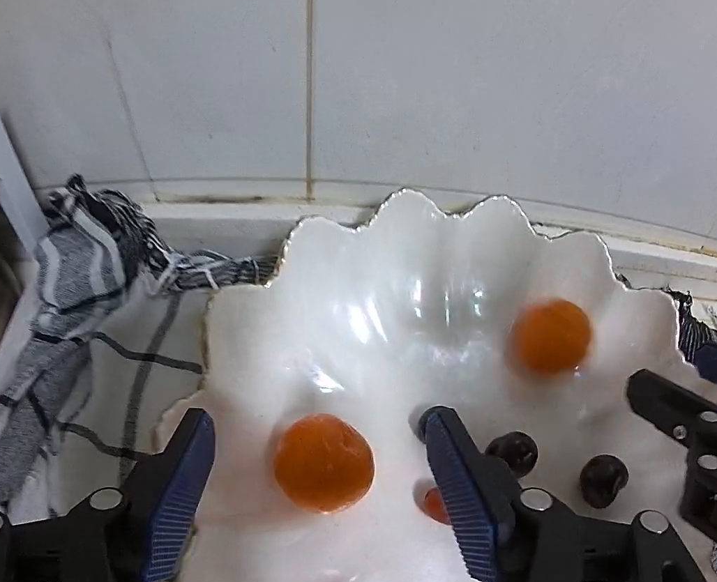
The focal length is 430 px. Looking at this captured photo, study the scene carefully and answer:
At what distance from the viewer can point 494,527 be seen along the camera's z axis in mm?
69

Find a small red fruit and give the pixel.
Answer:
(434,503)

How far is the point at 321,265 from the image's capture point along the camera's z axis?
21.5 cm

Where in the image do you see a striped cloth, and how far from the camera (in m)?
[73,279], 0.213 m

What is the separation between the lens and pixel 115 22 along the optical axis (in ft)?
0.54

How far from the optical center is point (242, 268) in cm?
25.5

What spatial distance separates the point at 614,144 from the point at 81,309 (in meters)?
0.35

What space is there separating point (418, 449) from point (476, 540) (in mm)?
135

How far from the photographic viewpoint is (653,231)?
282 mm

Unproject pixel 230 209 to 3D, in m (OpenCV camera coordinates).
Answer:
(-0.080, -0.052, 0.260)

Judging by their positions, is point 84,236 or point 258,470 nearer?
point 258,470

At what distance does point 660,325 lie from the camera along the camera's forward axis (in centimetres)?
21.2

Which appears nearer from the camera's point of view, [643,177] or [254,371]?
[254,371]

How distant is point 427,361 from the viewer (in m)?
0.24

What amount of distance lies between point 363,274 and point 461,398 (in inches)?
3.44

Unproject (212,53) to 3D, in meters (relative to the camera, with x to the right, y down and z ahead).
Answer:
(-0.073, -0.124, 0.188)

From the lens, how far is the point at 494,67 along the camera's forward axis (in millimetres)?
197

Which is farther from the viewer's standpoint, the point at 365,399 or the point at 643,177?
the point at 643,177

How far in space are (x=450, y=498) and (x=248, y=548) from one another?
3.85 inches
